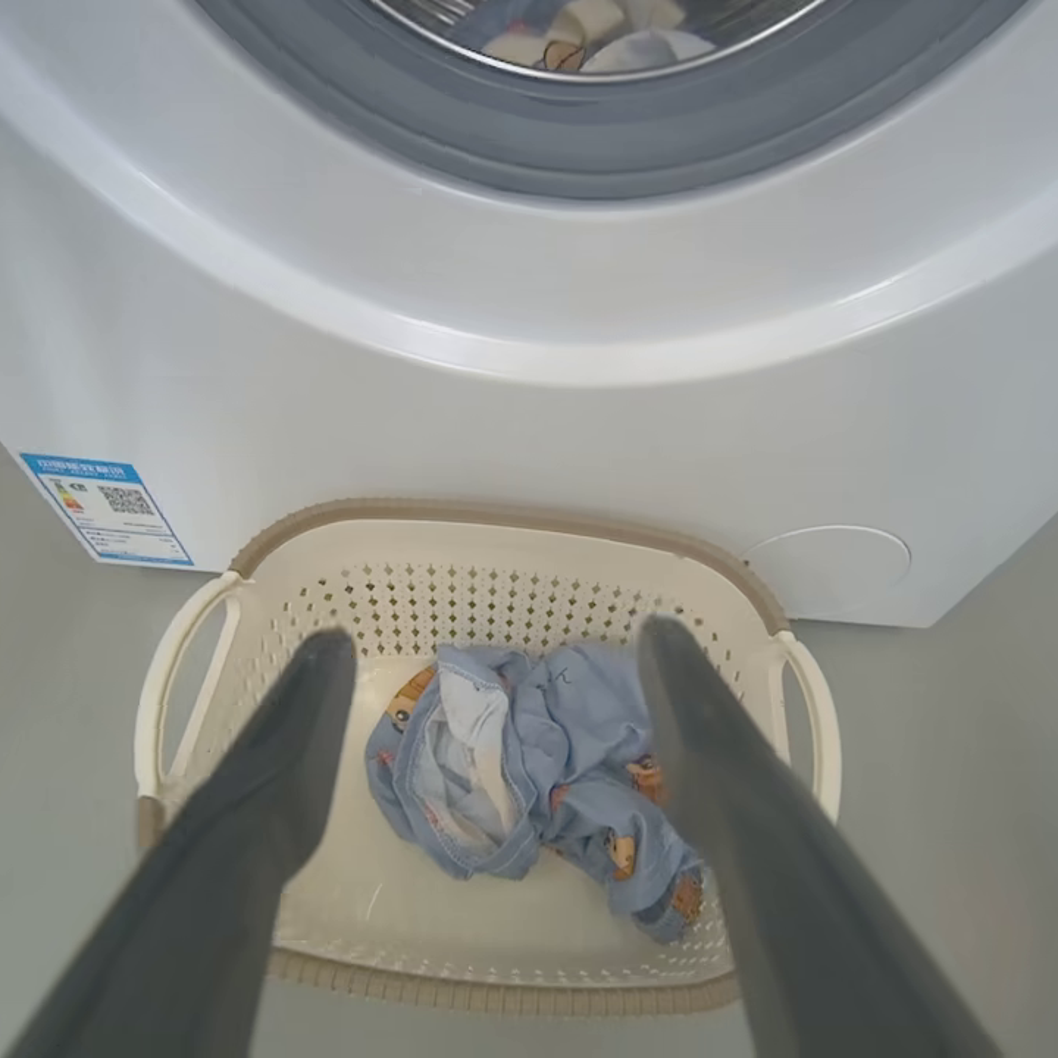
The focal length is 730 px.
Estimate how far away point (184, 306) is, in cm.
30.2
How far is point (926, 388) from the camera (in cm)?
31.5
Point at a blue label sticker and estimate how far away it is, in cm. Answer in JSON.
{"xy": [94, 490], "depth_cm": 41.6}
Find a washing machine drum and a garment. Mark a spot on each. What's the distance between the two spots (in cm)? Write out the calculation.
Washing machine drum: pixel (545, 97), depth ≈ 25.6 cm
Garment: pixel (512, 773), depth ≈ 37.3 cm
Offset in the image plane ≈ 28.2 cm
Depth offset = 37.3 − 25.6 = 11.7 cm
Total distance = √(offset in the image plane² + depth offset²) = √(28.2² + 11.7²) = 30.5 cm
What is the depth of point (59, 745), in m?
0.433
